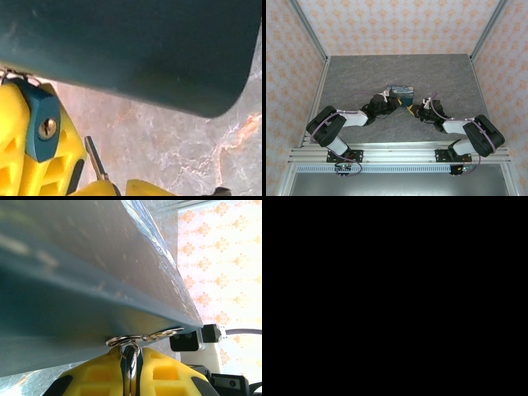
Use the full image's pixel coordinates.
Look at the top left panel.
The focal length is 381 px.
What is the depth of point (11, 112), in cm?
13.0
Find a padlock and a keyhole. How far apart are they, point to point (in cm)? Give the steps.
Padlock: pixel (38, 110), depth ~ 13.0 cm
Keyhole: pixel (46, 130), depth ~ 13.7 cm
Gap in the image plane ~ 0.8 cm
Depth gap = 13.7 - 13.0 = 0.7 cm
Distance = sqrt(gap in the image plane**2 + depth gap**2) = sqrt(0.8**2 + 0.7**2) = 1.1 cm
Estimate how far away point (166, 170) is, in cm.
27.3
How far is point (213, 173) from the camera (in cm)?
21.1
